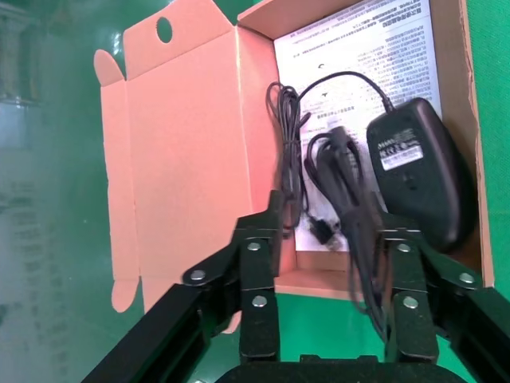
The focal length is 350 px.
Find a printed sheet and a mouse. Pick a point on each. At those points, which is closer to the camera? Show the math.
Printed sheet: at (363, 48), depth ≈ 27.4 cm
Mouse: at (419, 171), depth ≈ 22.1 cm
Depths: 22.1 < 27.4
Answer: mouse
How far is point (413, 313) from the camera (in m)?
0.093
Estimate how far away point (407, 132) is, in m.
0.223
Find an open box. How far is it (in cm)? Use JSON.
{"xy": [179, 152], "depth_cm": 35.3}
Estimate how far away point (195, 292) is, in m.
0.100
